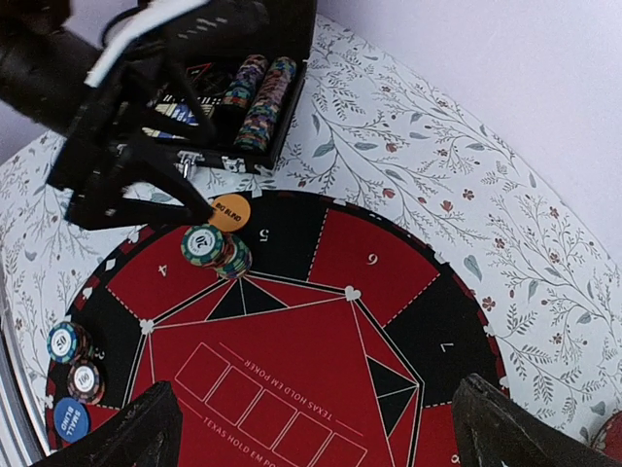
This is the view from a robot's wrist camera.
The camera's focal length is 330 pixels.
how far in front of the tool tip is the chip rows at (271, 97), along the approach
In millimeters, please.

362

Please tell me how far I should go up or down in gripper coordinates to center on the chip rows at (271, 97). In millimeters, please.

up 73

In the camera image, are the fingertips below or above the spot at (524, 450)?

above

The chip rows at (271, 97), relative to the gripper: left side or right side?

left

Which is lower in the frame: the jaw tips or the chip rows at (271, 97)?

the jaw tips

